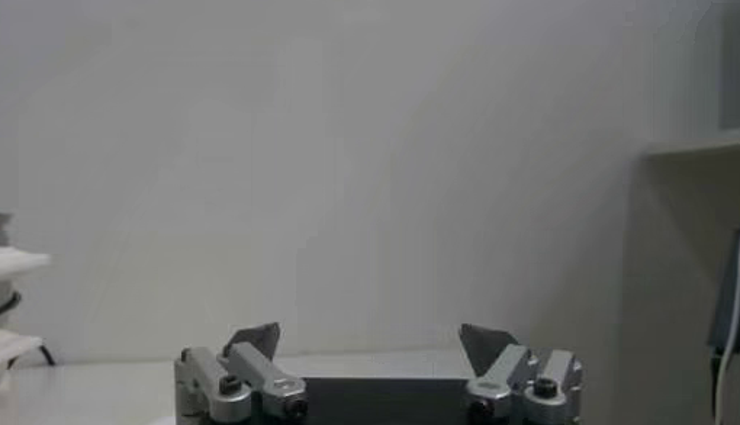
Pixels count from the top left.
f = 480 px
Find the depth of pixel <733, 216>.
27.6 inches
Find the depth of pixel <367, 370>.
24.0 inches
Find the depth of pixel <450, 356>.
25.7 inches
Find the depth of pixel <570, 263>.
27.2 inches
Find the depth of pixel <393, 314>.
26.5 inches
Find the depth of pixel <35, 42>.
24.3 inches
